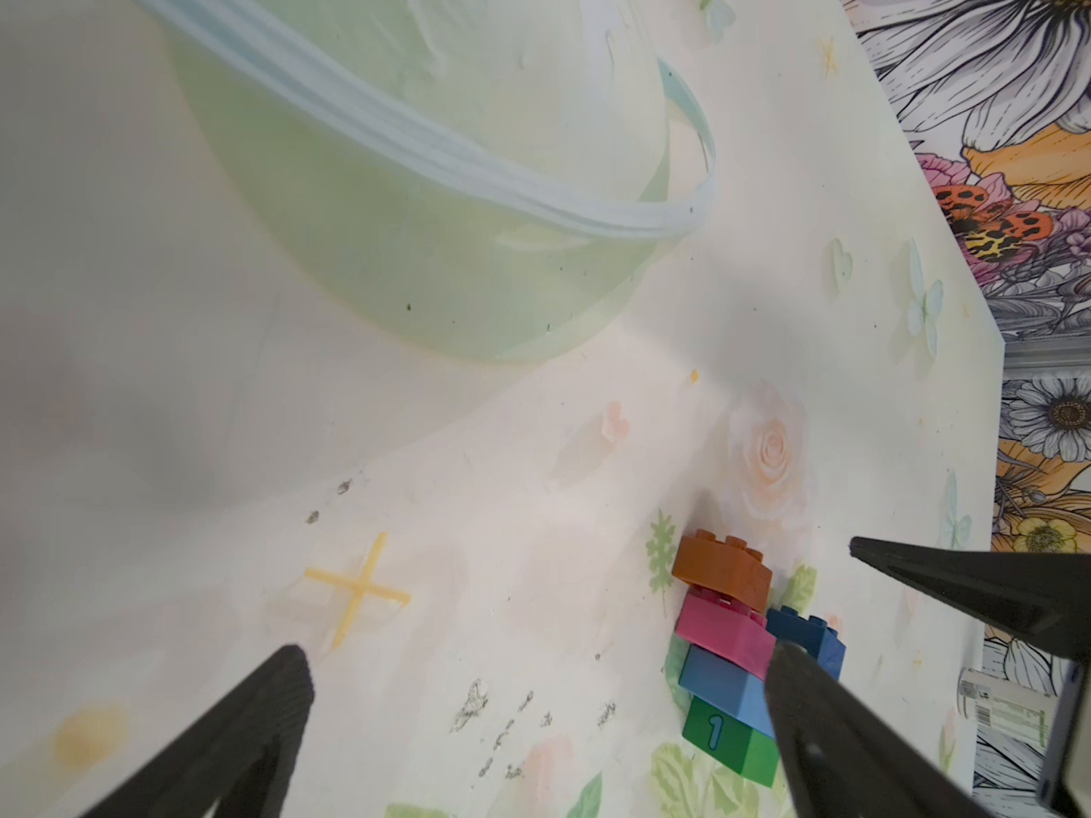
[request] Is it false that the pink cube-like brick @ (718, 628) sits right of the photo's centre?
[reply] no
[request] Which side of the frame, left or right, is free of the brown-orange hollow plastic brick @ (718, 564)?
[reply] left
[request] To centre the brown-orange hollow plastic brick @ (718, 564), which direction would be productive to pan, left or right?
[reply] right
